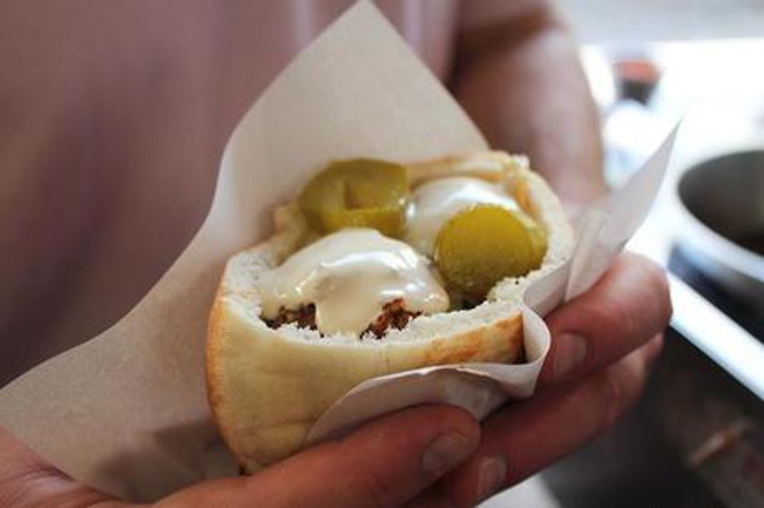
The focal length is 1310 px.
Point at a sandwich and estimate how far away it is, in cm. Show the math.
Pixel: (376, 288)
Edges: (210, 390), (545, 185)
Span in the image = √((545 - 210)² + (390 - 185)²) = 393 px
Actual span ≈ 11.7 cm
Depth = focal length × actual span / span in the image = 1310 × 11.7 / 393 = 39.0 cm
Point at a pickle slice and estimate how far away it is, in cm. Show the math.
Pixel: (487, 248)
Edges: (435, 261), (543, 233)
Span in the image = √((543 - 435)² + (261 - 233)²) = 112 px
Actual span ≈ 3.4 cm
Depth = focal length × actual span / span in the image = 1310 × 3.4 / 112 = 39.8 cm
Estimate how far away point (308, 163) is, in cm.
44.5
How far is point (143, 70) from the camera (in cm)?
43.4
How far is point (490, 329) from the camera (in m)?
0.371
